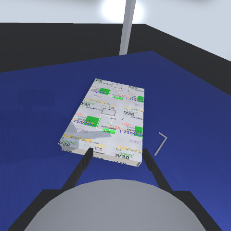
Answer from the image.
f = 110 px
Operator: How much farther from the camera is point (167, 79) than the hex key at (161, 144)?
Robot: Approximately 20.7 centimeters
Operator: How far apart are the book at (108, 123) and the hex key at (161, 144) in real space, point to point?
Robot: Approximately 13.7 centimeters
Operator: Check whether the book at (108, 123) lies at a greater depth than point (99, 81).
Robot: No
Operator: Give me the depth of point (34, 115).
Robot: Approximately 28.8 centimeters
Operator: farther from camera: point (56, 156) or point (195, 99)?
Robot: Point (195, 99)
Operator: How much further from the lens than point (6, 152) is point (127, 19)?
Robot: Approximately 101.9 centimeters
